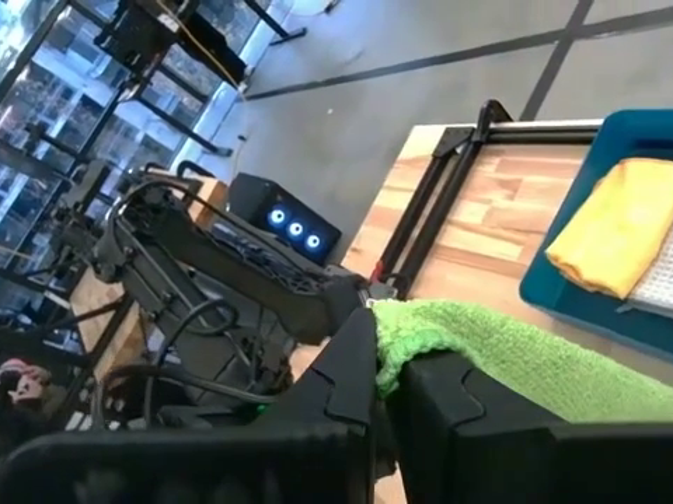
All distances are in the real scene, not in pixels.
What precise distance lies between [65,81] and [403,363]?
15.361 ft

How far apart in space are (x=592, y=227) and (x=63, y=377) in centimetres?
174.7

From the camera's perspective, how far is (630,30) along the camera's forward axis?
1.66 m

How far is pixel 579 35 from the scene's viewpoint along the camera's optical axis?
1825 millimetres

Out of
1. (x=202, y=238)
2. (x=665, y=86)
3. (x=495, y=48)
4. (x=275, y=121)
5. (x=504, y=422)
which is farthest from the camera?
(x=275, y=121)

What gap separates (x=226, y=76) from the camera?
444.8 centimetres

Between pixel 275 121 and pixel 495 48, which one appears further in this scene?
pixel 275 121

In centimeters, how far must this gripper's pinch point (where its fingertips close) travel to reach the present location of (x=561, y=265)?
46.0

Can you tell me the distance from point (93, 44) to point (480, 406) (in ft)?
15.57

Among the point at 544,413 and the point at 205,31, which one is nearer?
the point at 544,413

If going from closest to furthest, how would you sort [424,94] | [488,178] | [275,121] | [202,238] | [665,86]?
[202,238] → [488,178] → [665,86] → [424,94] → [275,121]

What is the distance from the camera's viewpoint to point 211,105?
14.736 ft

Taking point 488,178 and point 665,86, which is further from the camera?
point 665,86

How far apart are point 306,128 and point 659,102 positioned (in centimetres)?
231.7

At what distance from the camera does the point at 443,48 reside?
2517mm

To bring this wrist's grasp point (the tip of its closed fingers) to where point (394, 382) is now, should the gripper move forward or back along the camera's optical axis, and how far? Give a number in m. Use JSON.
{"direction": "back", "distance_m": 0.025}

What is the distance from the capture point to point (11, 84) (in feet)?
12.17

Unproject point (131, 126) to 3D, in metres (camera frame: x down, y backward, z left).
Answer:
(-1.145, -4.160, 1.870)

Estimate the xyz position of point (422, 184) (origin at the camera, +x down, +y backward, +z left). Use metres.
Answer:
(-0.116, -0.774, -0.148)

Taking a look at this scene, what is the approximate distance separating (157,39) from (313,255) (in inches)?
105.09

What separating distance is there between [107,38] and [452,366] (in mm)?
4240

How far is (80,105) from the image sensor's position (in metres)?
3.96

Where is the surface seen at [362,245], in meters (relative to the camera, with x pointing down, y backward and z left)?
(-0.012, -0.840, -0.049)

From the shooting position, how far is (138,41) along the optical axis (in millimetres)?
3641

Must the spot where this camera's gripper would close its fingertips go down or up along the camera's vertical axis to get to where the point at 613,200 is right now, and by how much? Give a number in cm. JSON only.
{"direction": "up", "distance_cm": 7.4}

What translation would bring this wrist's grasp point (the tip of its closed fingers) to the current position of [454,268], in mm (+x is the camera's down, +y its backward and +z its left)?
(6, -558, -162)

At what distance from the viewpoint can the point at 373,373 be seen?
7.3 centimetres
